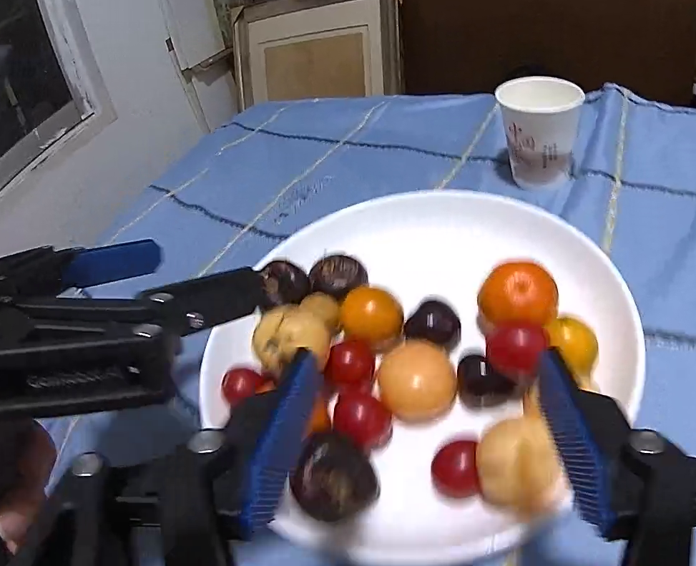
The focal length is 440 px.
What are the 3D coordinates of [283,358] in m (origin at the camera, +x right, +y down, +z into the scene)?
(-0.033, 0.037, 0.217)

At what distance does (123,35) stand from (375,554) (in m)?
1.48

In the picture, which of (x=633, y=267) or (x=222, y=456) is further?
(x=633, y=267)

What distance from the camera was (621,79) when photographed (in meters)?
0.89

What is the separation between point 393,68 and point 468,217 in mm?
1019

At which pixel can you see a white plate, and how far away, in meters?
(428,207), 0.318 meters

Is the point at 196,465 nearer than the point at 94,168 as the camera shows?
Yes

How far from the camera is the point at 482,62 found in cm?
106.0

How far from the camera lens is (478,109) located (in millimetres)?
463

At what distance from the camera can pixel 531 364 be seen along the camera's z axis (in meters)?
0.20

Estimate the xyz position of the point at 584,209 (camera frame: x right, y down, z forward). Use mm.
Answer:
(189, -58, 316)

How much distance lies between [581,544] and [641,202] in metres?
0.27

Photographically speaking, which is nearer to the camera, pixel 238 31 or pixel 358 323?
pixel 358 323

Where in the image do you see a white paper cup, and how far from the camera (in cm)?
[538, 129], 29.9 cm

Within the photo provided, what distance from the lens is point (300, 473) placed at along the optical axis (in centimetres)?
18.8

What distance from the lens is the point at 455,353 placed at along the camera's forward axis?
25.4cm

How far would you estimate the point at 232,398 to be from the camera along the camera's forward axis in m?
0.24

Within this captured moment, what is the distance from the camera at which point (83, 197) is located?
1195mm

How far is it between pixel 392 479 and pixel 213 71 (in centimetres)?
157.7
